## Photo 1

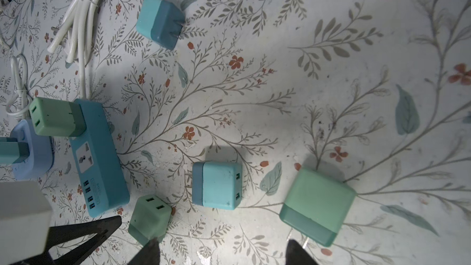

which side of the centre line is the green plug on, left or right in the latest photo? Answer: left
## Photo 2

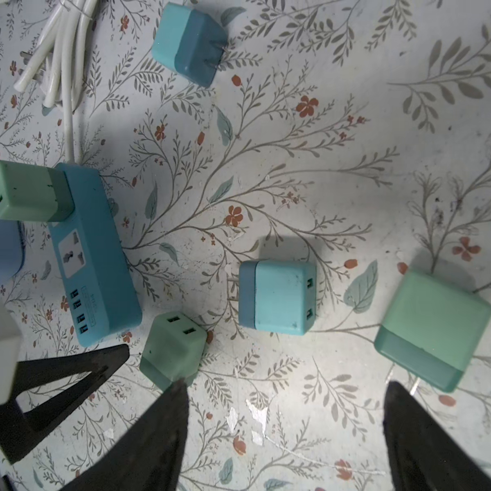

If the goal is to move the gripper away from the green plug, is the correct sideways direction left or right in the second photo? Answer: right
